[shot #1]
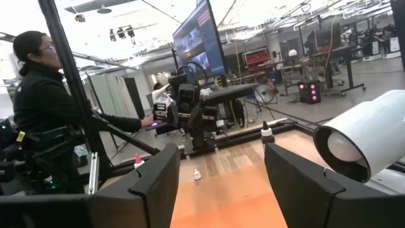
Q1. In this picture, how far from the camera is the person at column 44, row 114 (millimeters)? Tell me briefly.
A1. Maybe 930 mm.

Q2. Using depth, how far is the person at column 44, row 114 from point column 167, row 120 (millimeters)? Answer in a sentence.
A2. I get 708 mm.

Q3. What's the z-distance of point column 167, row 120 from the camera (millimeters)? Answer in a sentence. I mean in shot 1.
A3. It's roughly 592 mm from the lens.

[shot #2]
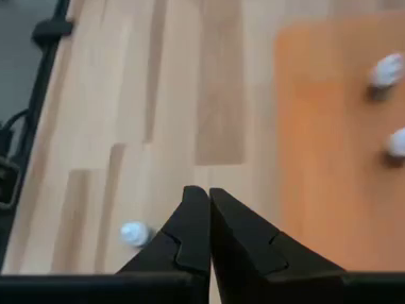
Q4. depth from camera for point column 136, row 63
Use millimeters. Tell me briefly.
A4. Somewhere near 384 mm.

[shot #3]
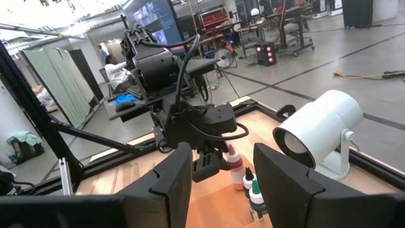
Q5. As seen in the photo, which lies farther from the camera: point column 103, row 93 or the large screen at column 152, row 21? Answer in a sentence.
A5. The farther one is point column 103, row 93.

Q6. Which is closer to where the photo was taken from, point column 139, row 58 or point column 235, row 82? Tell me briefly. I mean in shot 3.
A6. Point column 139, row 58, I think.

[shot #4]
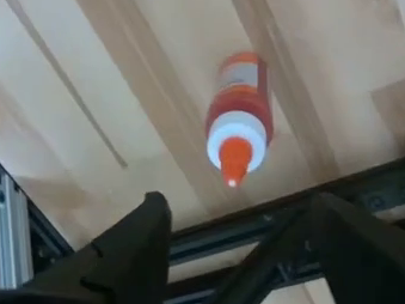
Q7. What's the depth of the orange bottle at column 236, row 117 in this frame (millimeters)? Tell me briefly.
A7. 181 mm, roughly.

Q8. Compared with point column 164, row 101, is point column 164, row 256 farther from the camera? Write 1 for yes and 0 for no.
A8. 0

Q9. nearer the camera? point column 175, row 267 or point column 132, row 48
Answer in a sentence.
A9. The closer one is point column 132, row 48.

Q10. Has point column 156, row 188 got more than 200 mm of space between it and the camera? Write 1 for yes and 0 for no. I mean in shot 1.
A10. 0

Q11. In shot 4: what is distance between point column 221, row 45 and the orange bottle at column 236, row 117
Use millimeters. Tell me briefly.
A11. Estimated: 88 mm.

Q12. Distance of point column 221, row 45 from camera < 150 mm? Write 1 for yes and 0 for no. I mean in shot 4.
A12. 0

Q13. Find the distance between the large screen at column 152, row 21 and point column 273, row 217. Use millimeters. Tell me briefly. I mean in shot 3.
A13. Close to 1390 mm.

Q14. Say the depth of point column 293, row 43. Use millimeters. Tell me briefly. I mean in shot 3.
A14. Roughly 5031 mm from the viewpoint.

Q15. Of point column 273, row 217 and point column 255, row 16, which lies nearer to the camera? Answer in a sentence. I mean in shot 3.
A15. I'd say point column 273, row 217.

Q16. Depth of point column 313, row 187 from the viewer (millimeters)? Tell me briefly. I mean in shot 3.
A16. 61 mm from the camera.

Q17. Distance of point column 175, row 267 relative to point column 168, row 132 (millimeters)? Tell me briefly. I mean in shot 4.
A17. 130 mm or so.

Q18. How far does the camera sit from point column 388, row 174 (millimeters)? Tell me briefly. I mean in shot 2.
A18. 280 mm or so.

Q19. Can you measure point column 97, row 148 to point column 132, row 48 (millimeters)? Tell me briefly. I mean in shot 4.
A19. Looks like 90 mm.

